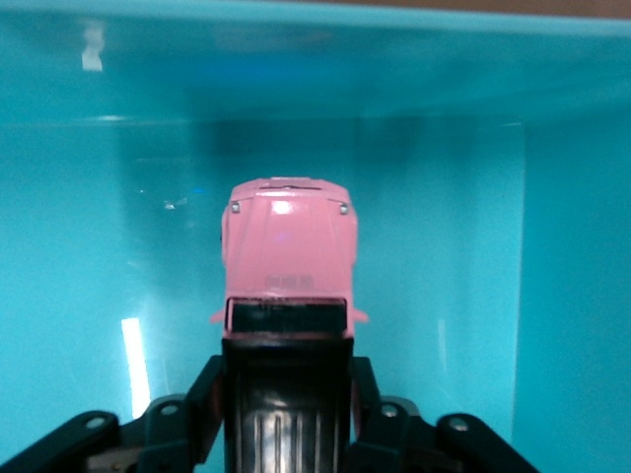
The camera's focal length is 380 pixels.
Operator: How far should the jaws open to grab the pink jeep toy @ column 288, row 227 (centimeters)? Leave out the unit.
Robot: 5
Operator: So how far away from us is the pink jeep toy @ column 288, row 227 in this picture (centimeters)? Leave out the unit.
Robot: 13
Operator: Work out how far the turquoise bin @ column 471, row 130 is from the pink jeep toy @ column 288, row 227. I need it in centimeters. Leave out the unit.
Robot: 14
Operator: Give the depth of the turquoise bin @ column 471, row 130 relative to the camera. I need it in centimeters. Leave out the unit.
Robot: 22
